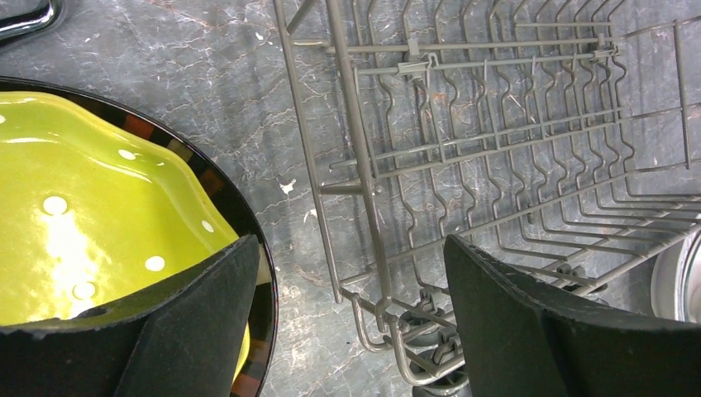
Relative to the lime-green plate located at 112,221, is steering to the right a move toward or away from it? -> away from
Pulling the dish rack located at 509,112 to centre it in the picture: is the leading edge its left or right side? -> left
